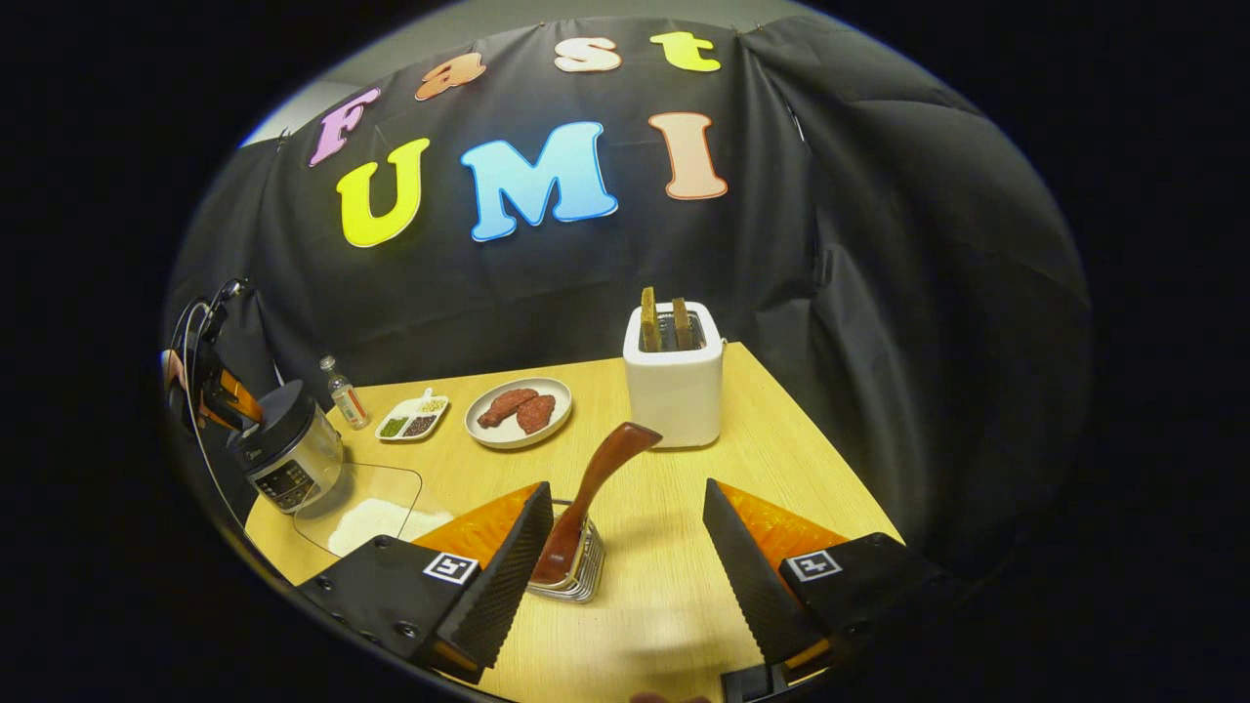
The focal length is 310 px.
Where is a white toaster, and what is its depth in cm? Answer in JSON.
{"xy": [675, 376], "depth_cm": 35.1}
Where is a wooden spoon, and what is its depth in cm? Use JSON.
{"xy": [597, 478], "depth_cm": 20.2}
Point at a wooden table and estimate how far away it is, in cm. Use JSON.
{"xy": [781, 469], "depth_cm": 32.6}
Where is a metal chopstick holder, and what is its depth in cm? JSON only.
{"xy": [579, 572], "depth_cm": 18.5}
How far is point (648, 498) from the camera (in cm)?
32.7
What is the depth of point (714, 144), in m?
0.60
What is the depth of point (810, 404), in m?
0.76
